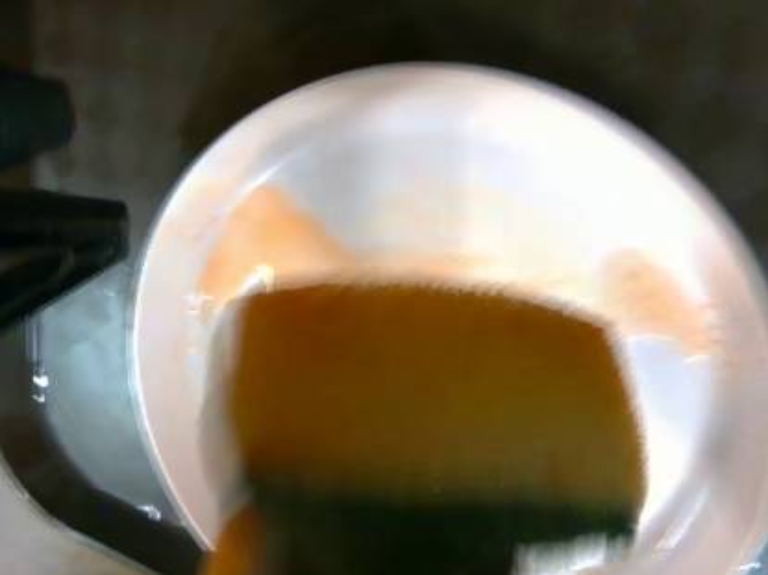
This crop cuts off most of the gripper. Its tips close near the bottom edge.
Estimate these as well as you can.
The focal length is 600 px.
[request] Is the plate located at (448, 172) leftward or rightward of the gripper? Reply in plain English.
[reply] Right!
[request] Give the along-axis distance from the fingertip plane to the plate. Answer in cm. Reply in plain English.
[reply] Roughly 9.9 centimeters.
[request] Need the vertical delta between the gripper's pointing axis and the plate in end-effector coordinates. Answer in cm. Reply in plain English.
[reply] Approximately 4.2 centimeters up.
